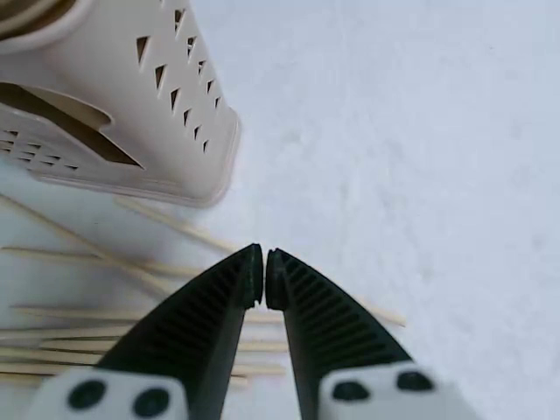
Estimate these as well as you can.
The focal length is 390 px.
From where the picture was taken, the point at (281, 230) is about 25.8 cm away.
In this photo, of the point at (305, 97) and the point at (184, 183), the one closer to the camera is the point at (184, 183).
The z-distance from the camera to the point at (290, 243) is 25.4 cm.
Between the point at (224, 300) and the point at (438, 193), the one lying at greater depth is the point at (438, 193).
